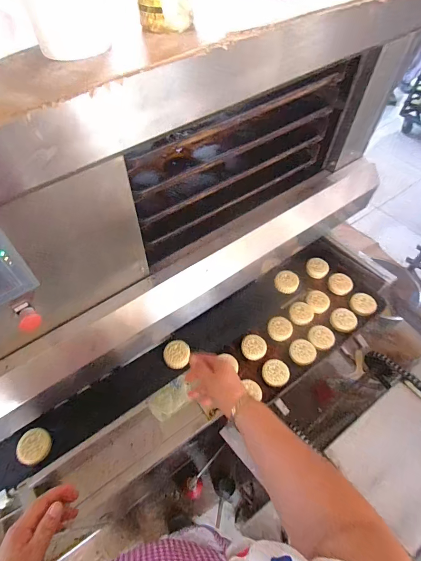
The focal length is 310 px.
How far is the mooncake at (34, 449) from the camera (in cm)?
72.6
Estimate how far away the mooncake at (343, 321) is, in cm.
94.8
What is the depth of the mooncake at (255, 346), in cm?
92.4
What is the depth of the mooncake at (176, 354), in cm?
85.1
